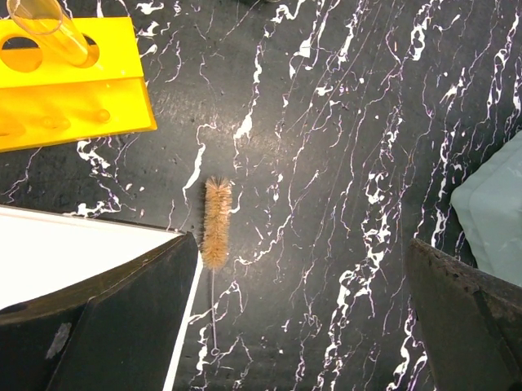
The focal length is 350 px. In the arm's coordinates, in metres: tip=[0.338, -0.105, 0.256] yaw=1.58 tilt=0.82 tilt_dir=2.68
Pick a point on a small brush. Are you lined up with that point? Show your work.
Small brush: at (217, 197)
Spot straight below the gripper: (198, 179)
Error right in the picture ≈ 0.014 m
Error up in the picture ≈ -0.016 m
Picture right, in the arm's axes = (cos(yaw), sin(yaw)) = (cos(1.58), sin(1.58)) = (-0.009, 1.000)
Picture up, in the arm's axes = (-sin(yaw), cos(yaw)) = (-1.000, -0.009)
Move = error right × picture right + error up × picture up = 0.014 × (-0.009, 1.000) + (-0.016) × (-1.000, -0.009) = (0.016, 0.014) m
Goal = tip + move = (0.338, -0.105) + (0.016, 0.014) = (0.354, -0.091) m
Distance to move = √(0.016² + 0.014²) = 0.021 m
Lined up (within 0.02 m)? 0.021 ≥ 0.02, so no
